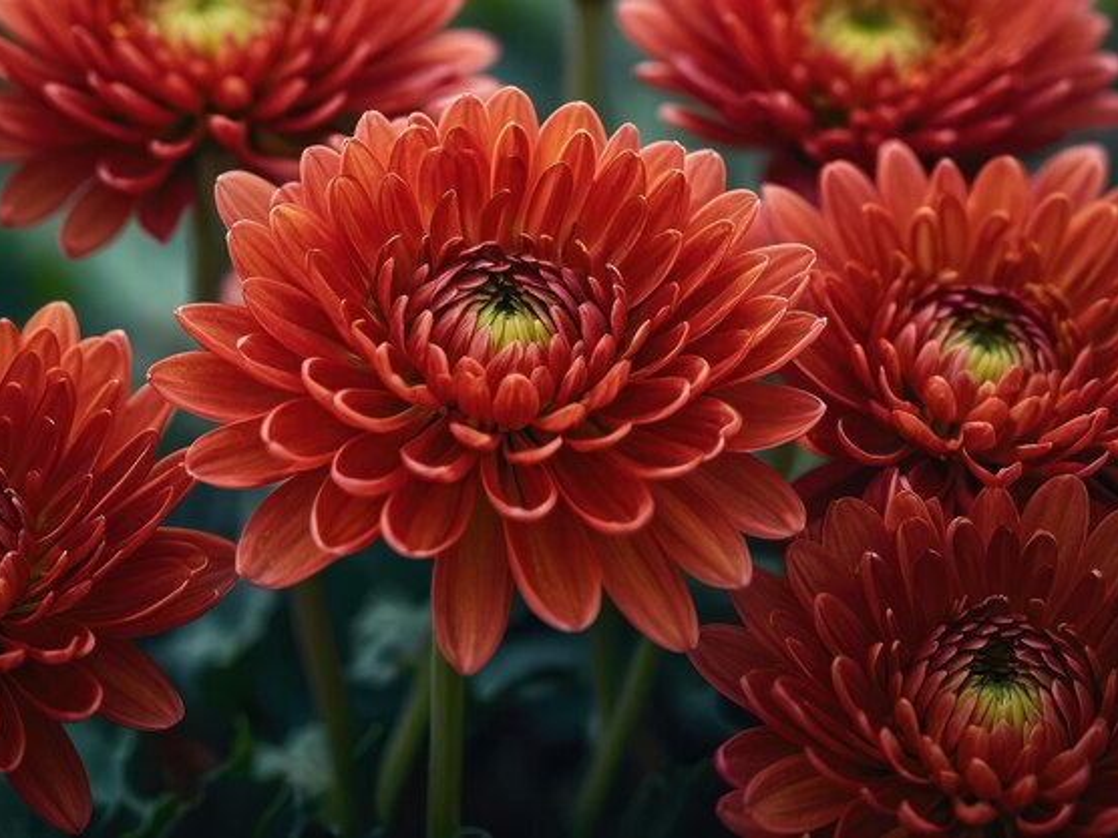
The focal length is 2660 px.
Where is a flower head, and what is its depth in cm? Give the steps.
Location: (501, 366)
Edges: (181, 318), (815, 414)
Size in pixels = sqrt((815 - 181)^2 + (414 - 318)^2) = 641 px
Real size: about 7.2 cm
Distance = focal length * real size / size in pixels = 2660 * 7.2 / 641 = 29.9 cm
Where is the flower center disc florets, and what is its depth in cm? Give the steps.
Location: (1000, 670)
Edges: (915, 658), (1092, 686)
Size in pixels = sqrt((1092 - 915)^2 + (686 - 658)^2) = 179 px
Real size: about 2.0 cm
Distance = focal length * real size / size in pixels = 2660 * 2.0 / 179 = 29.7 cm
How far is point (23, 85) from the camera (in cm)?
35.8
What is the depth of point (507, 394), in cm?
29.0
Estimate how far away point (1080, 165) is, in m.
0.34
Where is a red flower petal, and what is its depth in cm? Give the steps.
Location: (555, 569)
Edges: (535, 523), (582, 627)
Size in pixels = sqrt((582 - 535)^2 + (627 - 523)^2) = 114 px
Real size: about 1.2 cm
Distance = focal length * real size / size in pixels = 2660 * 1.2 / 114 = 28.0 cm
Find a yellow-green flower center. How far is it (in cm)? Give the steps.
Location: (990, 332)
Edges: (921, 310), (1054, 354)
Size in pixels = sqrt((1054 - 921)^2 + (354 - 310)^2) = 140 px
Real size: about 1.7 cm
Distance = focal length * real size / size in pixels = 2660 * 1.7 / 140 = 32.3 cm
